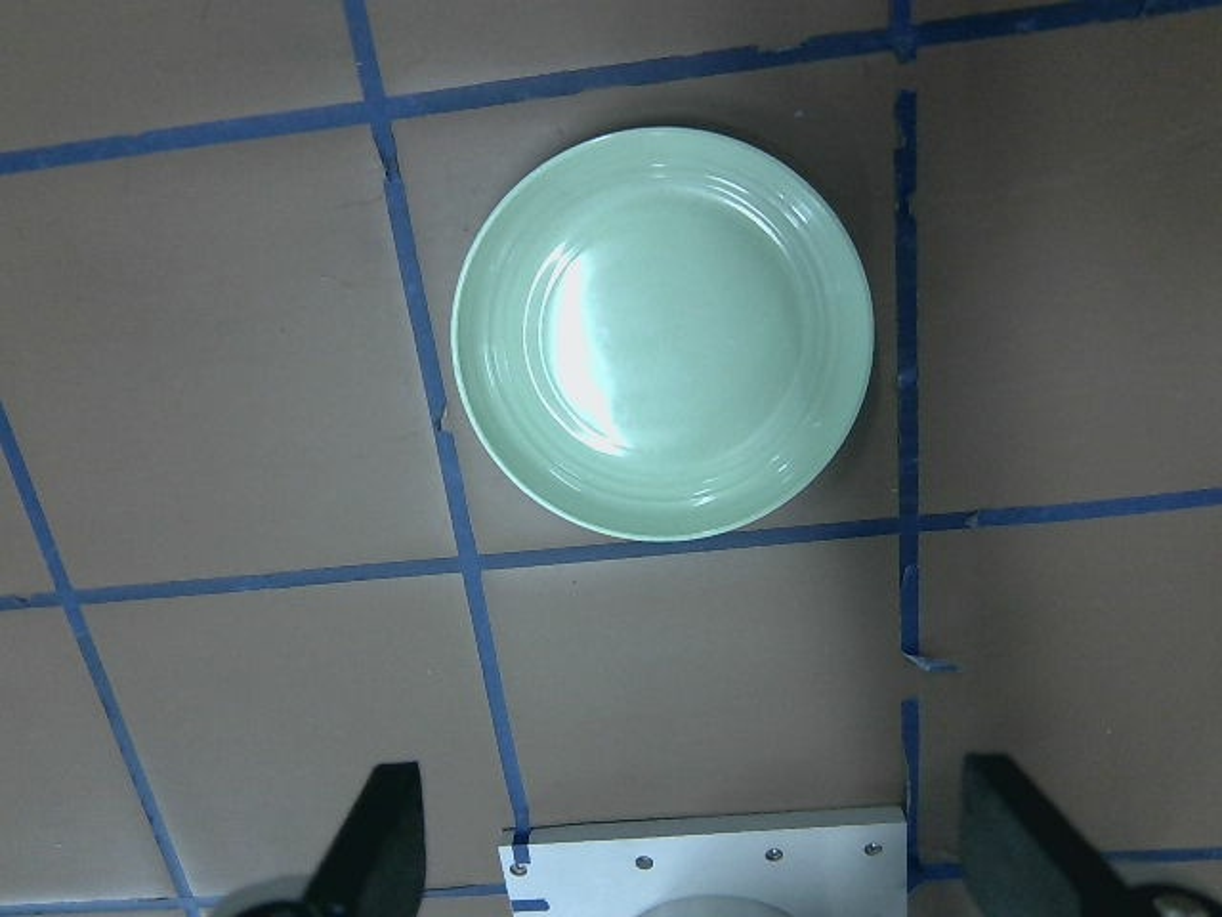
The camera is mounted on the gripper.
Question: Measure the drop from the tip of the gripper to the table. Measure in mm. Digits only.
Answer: 307

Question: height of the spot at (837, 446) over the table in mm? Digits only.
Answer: 18

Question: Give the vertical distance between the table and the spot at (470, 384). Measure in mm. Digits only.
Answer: 17

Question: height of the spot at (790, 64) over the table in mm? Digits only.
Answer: 0

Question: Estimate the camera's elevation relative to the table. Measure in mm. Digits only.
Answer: 436

